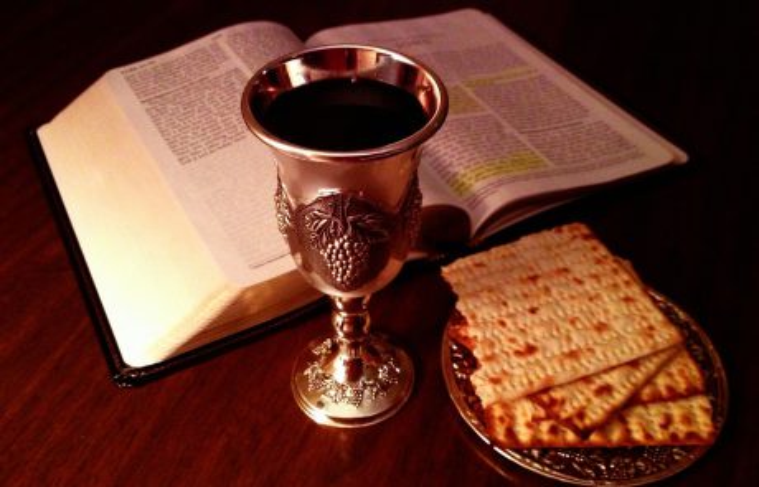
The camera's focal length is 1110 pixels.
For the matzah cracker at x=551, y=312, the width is 3.2 inches.
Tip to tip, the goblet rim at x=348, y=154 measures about 2.8 inches.
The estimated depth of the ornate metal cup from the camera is 15.8 inches.
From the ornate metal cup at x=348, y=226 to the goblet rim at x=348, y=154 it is 1.4 inches.
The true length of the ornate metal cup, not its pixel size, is 5.6 inches.
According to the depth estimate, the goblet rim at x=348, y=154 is 14.8 inches from the camera.
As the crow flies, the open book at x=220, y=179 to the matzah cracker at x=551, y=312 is 6.7 inches.
